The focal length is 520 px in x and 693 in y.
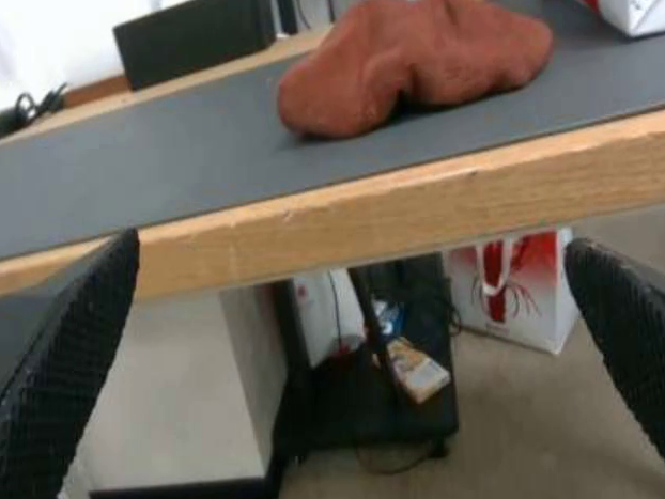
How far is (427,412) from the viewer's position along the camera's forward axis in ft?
3.79

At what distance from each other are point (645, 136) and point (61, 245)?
0.25m

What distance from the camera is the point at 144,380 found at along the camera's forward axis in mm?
1146

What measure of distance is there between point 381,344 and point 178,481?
1.755 ft

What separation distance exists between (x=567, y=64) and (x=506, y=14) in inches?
1.43

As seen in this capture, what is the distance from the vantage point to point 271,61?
65.3 centimetres

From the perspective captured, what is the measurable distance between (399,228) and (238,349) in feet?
3.11

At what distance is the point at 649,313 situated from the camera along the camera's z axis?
9.7cm

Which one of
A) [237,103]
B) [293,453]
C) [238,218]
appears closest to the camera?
[238,218]

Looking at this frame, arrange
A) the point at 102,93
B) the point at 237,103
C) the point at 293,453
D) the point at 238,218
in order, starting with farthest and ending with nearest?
the point at 293,453 → the point at 102,93 → the point at 237,103 → the point at 238,218

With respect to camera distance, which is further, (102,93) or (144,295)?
(102,93)

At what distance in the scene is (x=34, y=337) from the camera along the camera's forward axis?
8.1 cm

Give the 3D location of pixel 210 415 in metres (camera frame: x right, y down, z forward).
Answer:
(-0.271, 0.274, 1.146)

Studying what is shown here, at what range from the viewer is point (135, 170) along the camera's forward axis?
336 millimetres

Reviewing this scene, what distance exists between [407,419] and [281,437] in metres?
0.29

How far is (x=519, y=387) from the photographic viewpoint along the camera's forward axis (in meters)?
1.26

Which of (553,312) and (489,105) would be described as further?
(553,312)

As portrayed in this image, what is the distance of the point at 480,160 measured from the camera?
0.657ft

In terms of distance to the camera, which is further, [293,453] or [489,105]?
[293,453]

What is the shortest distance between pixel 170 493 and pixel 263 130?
1076 mm

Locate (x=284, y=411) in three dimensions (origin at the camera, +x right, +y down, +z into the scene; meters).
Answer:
(-0.118, 0.297, 1.279)

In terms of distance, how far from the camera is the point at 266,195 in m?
0.23

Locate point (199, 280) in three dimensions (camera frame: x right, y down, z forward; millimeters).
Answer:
(-59, 10, 227)
